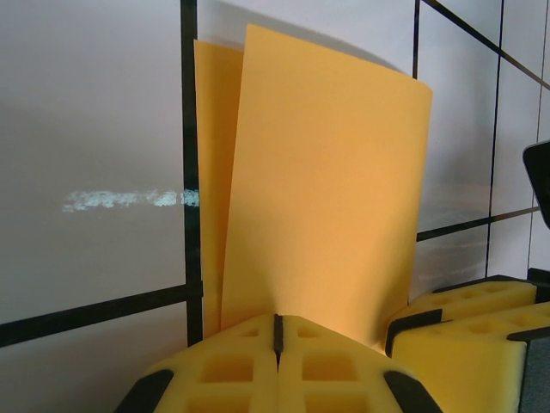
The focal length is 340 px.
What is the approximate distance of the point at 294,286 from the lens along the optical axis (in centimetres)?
9.9

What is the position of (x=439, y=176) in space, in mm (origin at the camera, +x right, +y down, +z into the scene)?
(78, -15, 159)

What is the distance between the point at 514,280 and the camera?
0.491 ft

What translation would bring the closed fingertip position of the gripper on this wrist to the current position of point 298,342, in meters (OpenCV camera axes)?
(0.004, -0.005, -0.019)

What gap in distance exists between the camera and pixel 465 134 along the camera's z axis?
17.6 cm

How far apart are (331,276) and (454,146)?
0.11 meters

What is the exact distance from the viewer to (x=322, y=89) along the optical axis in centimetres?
9.7

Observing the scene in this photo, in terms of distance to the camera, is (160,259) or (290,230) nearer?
(160,259)

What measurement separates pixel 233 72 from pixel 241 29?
0.01 metres

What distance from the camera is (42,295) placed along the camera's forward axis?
0.198 ft

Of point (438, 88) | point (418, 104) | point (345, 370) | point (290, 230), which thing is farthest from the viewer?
point (438, 88)

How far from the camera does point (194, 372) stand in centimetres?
6.4

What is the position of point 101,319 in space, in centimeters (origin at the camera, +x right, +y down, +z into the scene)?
(-3.4, 2.2, 6.7)

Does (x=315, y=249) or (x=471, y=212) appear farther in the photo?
(x=471, y=212)

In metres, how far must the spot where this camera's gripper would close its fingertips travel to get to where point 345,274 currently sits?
0.03

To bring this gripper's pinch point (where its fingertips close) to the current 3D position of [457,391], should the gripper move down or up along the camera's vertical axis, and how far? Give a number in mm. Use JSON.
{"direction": "down", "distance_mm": 23}

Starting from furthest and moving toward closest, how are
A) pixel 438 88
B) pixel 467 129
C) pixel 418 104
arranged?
1. pixel 467 129
2. pixel 438 88
3. pixel 418 104

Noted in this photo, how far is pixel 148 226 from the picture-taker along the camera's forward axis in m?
0.07

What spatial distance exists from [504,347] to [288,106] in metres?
0.09

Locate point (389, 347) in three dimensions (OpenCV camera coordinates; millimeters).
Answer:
(45, 53, 130)

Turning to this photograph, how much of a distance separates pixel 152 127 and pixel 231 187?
0.075 feet

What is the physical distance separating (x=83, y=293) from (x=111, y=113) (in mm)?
35

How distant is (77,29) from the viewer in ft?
0.20

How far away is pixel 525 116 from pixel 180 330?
279mm

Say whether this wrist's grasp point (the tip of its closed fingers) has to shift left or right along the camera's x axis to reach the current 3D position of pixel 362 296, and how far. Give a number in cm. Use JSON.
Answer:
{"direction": "right", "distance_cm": 3.0}

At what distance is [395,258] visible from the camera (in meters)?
0.14

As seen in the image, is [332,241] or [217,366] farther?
[332,241]
